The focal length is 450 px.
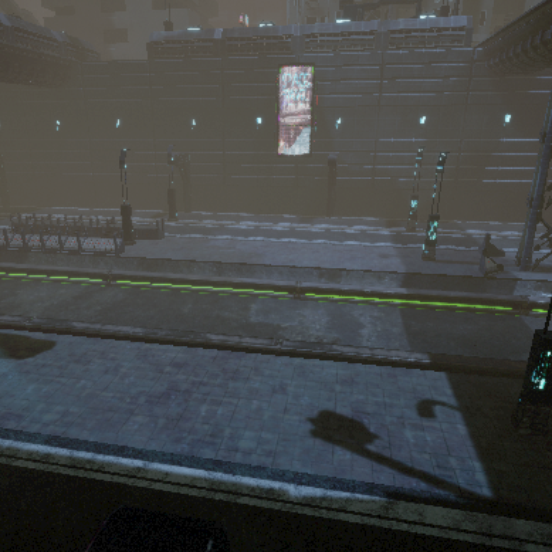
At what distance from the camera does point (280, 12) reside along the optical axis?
7461 centimetres

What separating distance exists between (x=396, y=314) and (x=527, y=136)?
21.5 m

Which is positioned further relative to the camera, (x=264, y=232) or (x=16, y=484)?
(x=264, y=232)

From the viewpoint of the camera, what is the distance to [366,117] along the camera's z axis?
35.0 metres

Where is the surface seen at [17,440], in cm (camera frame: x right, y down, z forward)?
(-600, 382, 1000)

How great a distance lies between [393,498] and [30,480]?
7295mm

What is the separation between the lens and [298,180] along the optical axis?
3693 centimetres

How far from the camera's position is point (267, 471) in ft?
30.9

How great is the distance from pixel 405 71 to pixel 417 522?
3228 centimetres

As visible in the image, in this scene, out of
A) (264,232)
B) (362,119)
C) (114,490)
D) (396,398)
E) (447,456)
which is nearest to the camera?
(114,490)

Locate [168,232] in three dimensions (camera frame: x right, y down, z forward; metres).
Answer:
(-7.64, -3.03, 31.25)

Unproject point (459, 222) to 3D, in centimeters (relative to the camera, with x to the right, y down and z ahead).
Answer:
(1370, -403, 3568)

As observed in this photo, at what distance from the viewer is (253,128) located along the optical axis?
36.4 m

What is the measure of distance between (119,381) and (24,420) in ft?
8.64

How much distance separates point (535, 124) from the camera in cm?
3366

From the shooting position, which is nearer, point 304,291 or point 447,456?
point 447,456

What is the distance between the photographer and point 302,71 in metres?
34.5

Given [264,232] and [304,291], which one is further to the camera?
[264,232]

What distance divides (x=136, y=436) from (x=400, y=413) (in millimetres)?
6504

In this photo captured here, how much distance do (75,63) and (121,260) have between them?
72.4 feet

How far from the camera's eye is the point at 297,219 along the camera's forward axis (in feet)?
119

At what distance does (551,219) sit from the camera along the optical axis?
3539cm

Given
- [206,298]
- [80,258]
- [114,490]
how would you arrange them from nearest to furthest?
[114,490] → [206,298] → [80,258]
